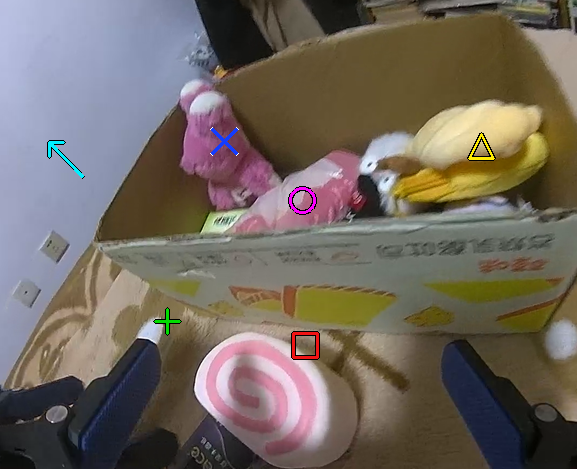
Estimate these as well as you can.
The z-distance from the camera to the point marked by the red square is 0.201m.
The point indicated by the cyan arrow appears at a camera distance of 0.895m.
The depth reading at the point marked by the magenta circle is 0.221m.
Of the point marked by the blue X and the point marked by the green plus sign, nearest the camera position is the point marked by the blue X.
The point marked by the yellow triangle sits 0.104m from the camera.
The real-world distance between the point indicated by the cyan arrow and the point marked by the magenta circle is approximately 1.108m.
